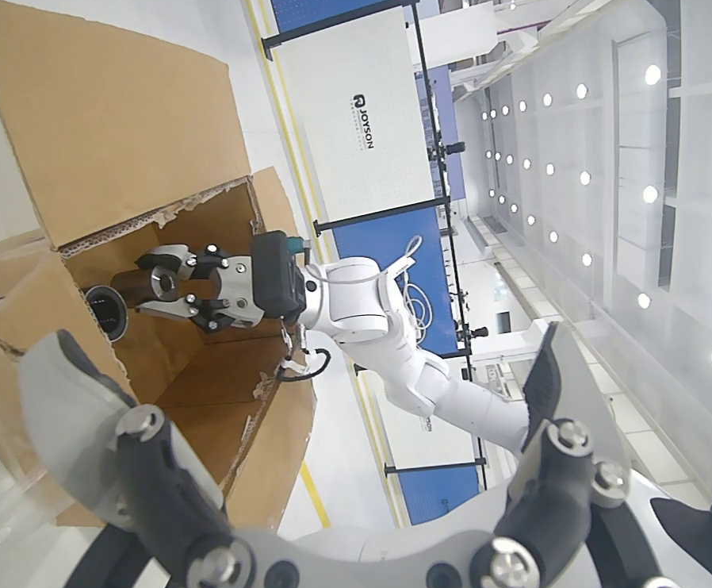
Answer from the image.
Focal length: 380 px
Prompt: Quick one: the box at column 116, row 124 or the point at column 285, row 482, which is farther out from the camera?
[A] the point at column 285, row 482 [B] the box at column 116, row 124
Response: [A]

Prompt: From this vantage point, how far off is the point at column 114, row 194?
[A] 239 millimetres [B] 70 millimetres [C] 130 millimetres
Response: [A]

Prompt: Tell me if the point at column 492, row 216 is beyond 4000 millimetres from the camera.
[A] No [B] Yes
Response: [B]

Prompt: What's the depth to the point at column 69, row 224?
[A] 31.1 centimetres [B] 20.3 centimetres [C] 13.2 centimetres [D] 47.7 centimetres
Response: [B]

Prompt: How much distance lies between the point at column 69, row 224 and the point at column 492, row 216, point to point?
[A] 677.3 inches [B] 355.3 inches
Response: [B]

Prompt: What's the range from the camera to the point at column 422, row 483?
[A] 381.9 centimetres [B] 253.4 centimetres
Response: [A]

